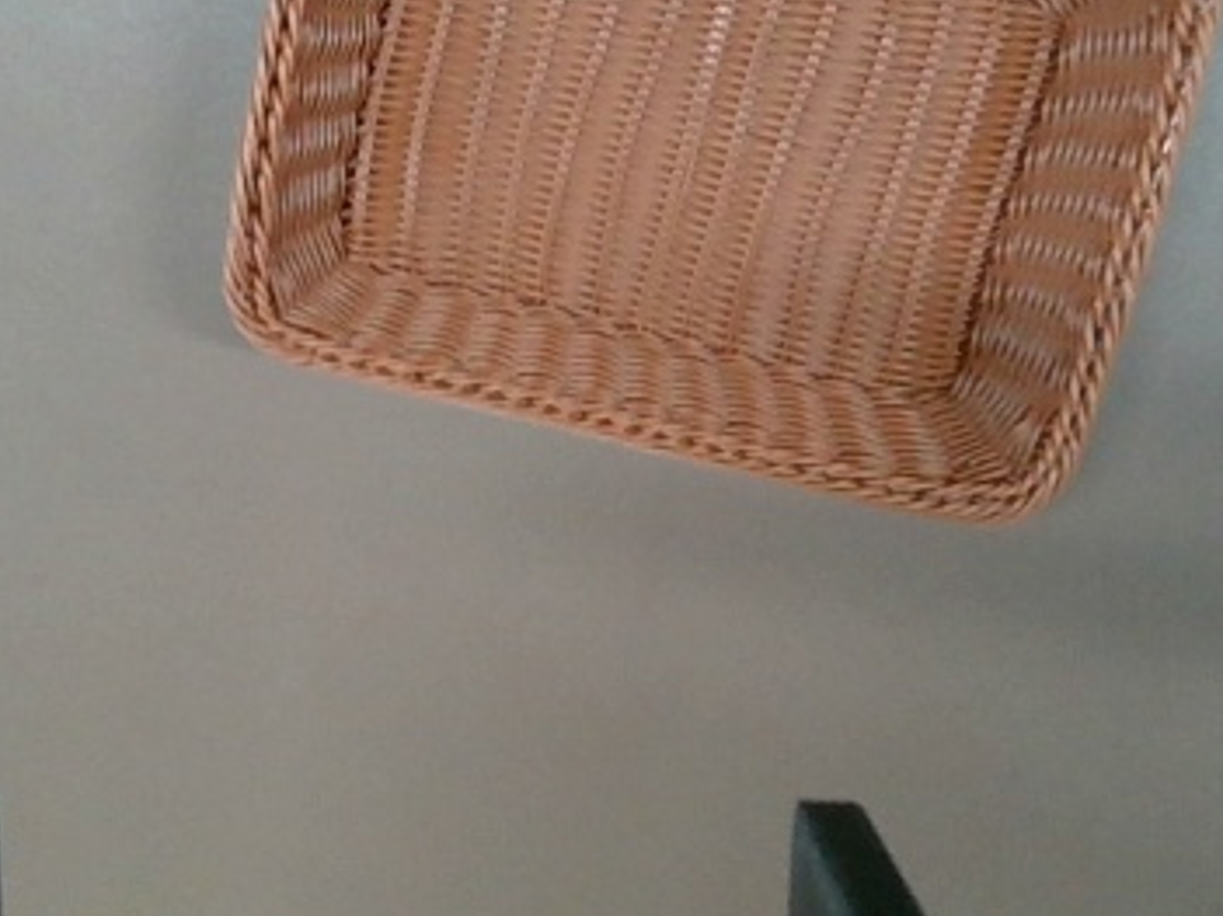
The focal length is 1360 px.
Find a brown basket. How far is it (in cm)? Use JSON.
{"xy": [722, 123], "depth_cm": 56.8}
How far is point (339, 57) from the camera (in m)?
0.54
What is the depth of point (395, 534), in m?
0.61
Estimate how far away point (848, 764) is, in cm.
62.9
